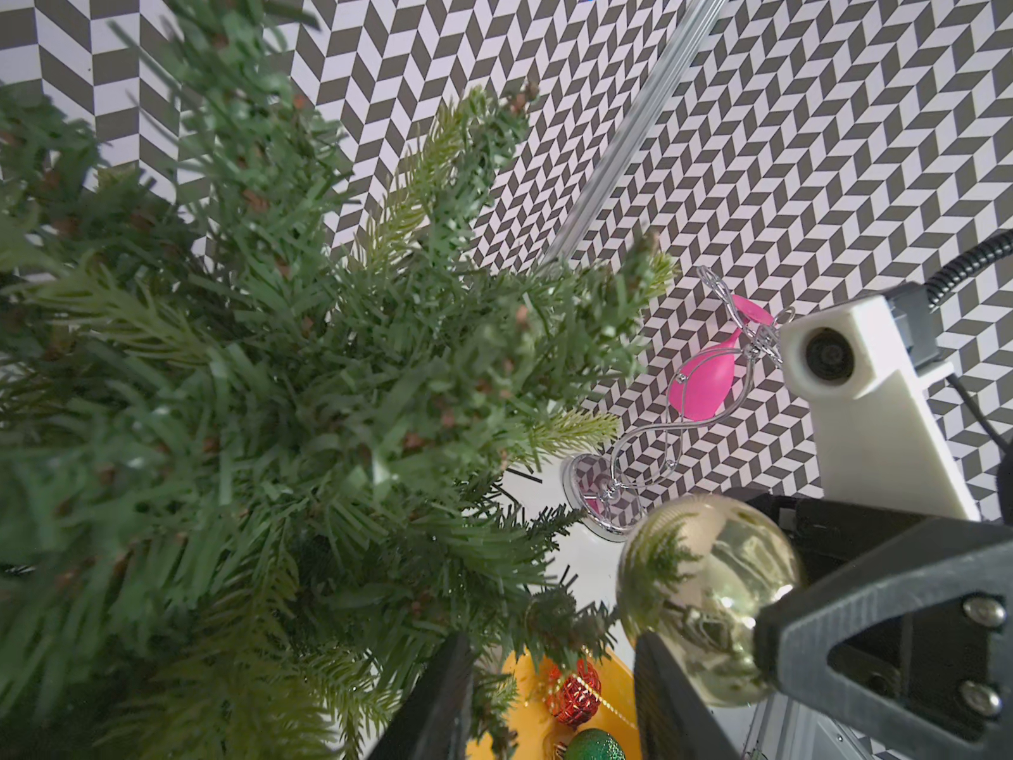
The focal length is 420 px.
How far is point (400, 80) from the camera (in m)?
0.403
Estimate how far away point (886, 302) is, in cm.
15.4
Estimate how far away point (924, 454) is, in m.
0.151
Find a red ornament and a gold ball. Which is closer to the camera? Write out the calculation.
Red ornament: pixel (575, 692), depth ≈ 43.0 cm
Gold ball: pixel (710, 563), depth ≈ 11.9 cm
Comparison: 11.9 < 43.0
Closer to the camera: gold ball
